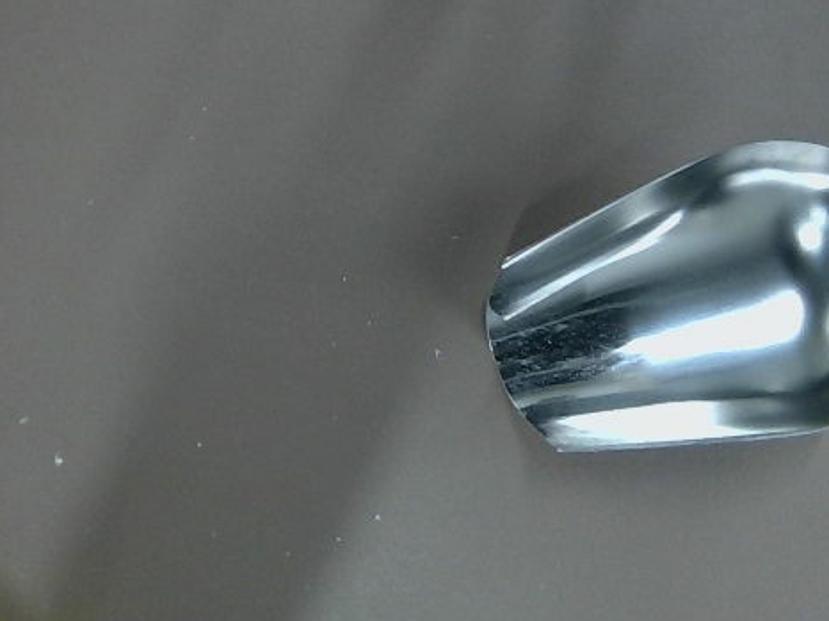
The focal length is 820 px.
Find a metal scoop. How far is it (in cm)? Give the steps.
Location: (753, 296)
Edge pixels: (752, 144), (774, 435)
Size in pixels = sqrt((774 - 752)^2 + (435 - 144)^2) = 292 px
True size ≈ 9.6 cm
Distance = focal length * true size / size in pixels = 820 * 9.6 / 292 = 27.0 cm
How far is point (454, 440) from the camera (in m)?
0.294
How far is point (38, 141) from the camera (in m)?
0.302
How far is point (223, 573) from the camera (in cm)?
29.1
